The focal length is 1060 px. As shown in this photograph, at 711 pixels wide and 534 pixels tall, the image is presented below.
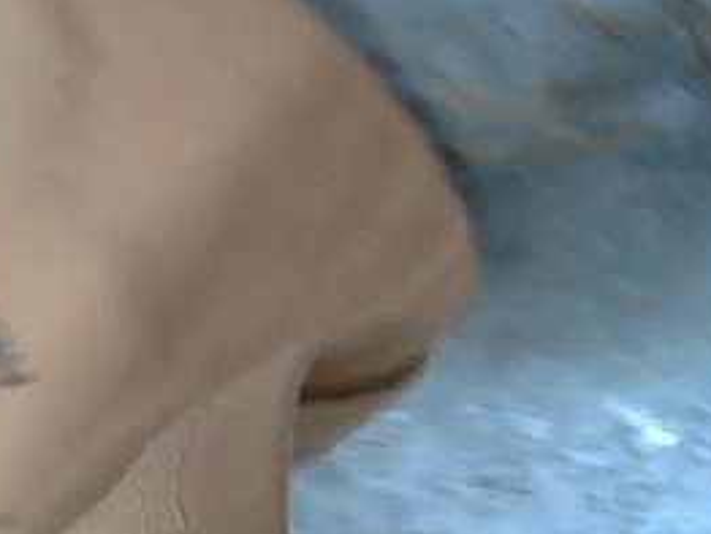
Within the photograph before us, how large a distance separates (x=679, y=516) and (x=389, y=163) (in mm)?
56

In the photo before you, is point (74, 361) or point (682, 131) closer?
point (682, 131)

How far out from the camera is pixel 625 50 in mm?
122

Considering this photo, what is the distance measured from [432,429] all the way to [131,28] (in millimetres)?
66

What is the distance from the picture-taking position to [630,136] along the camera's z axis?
124 mm

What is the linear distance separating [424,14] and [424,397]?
49 millimetres

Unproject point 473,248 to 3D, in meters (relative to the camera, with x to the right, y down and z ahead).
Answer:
(0.014, -0.002, 0.131)

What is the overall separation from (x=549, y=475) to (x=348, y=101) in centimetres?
5.4

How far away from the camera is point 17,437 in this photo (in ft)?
0.516

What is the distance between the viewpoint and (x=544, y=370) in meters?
0.134

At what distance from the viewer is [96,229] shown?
0.144 meters

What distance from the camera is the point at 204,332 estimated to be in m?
0.142

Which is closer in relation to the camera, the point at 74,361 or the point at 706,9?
the point at 706,9

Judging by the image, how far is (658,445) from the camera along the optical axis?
0.132m

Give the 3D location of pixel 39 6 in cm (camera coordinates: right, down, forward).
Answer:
(-4.3, -3.5, 13.9)

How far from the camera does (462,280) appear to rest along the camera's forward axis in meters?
0.130

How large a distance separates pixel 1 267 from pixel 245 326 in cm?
4.0

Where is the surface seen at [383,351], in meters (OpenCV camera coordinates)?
(0.003, 0.010, 0.131)

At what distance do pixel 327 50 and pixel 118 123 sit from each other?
0.031 meters

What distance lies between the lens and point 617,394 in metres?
0.132
